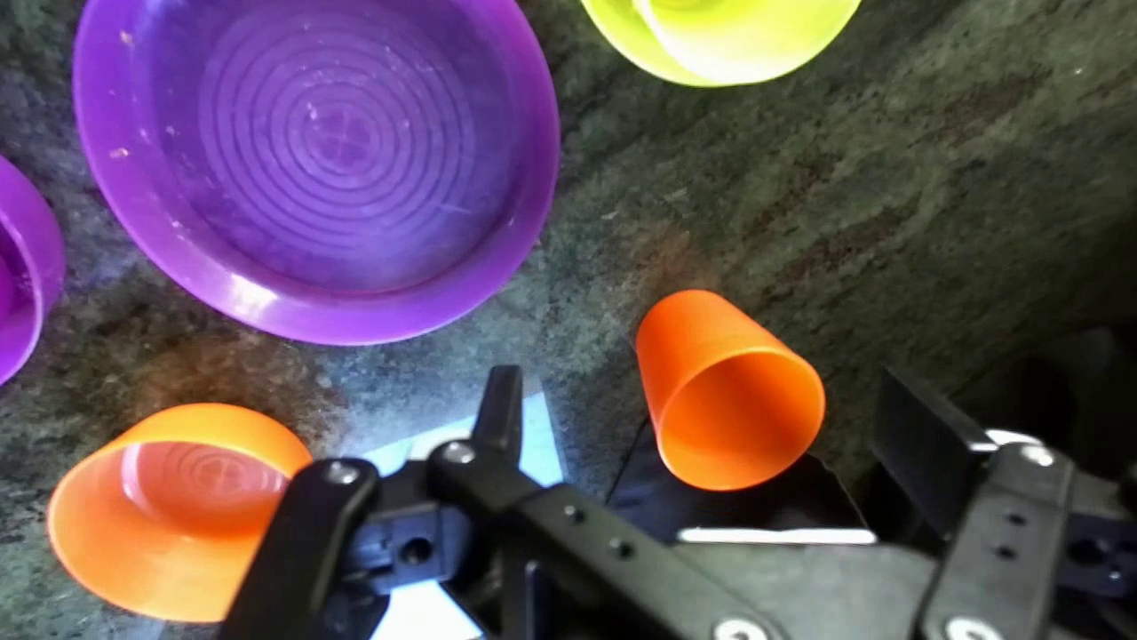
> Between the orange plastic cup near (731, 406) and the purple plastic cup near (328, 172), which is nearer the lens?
purple plastic cup
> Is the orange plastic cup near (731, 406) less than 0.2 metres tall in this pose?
yes
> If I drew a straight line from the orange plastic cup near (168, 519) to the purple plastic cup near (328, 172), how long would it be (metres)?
0.221
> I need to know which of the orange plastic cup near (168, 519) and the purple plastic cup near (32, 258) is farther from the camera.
orange plastic cup
